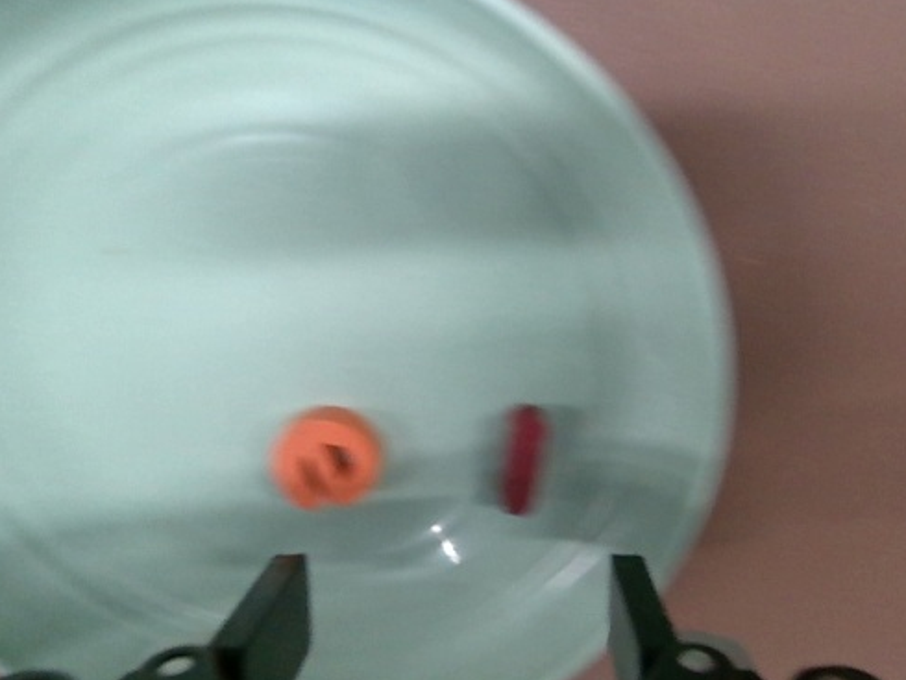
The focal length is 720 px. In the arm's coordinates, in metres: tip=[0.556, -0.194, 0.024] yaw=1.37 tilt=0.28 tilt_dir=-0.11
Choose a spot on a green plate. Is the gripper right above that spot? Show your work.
Green plate: pixel (128, 85)
Going straight down, the gripper lands at: (460, 516)
Error right in the picture ≈ -0.062 m
Error up in the picture ≈ 0.110 m
Picture right, in the arm's axes = (cos(yaw), sin(yaw)) = (cos(1.37), sin(1.37)) = (0.199, 0.980)
Picture up, in the arm's axes = (-sin(yaw), cos(yaw)) = (-0.980, 0.199)
Move = error right × picture right + error up × picture up = -0.062 × (0.199, 0.980) + 0.110 × (-0.980, 0.199) = (-0.120, -0.039) m
Target = tip + move = (0.556, -0.194) + (-0.120, -0.039) = (0.436, -0.233) m
Length of the move = √((-0.120)² + (-0.039)²) = 0.126 m
Lined up (within 0.02 m)? 0.126 ≥ 0.02, so no
